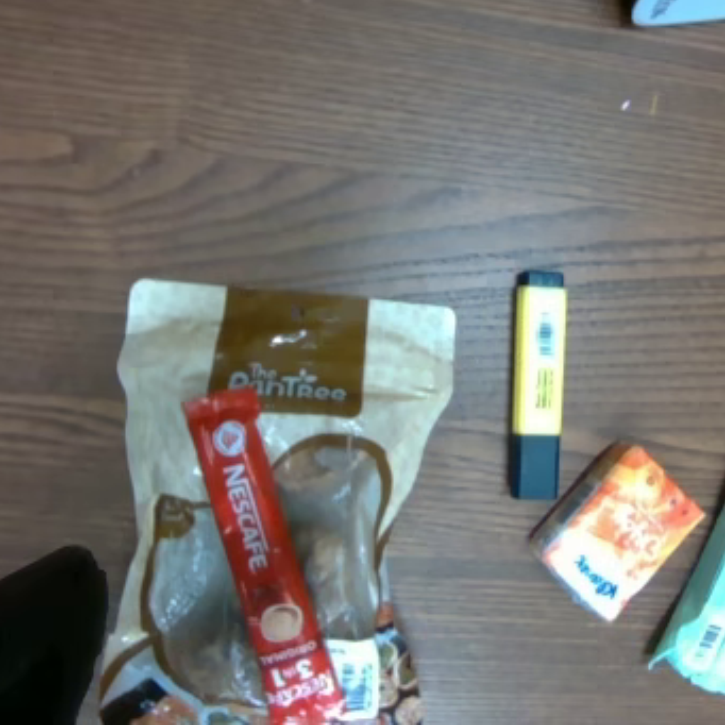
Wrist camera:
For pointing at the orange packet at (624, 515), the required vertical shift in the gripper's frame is down.
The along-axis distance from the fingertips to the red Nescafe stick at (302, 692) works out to 5 in.
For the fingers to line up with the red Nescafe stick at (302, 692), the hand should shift 3 in to the left.
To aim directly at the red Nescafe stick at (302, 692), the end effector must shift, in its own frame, down.
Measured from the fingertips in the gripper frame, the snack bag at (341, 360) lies 2 in to the left, 3 in down and 9 in forward.
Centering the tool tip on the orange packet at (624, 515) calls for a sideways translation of 3 in to the right.
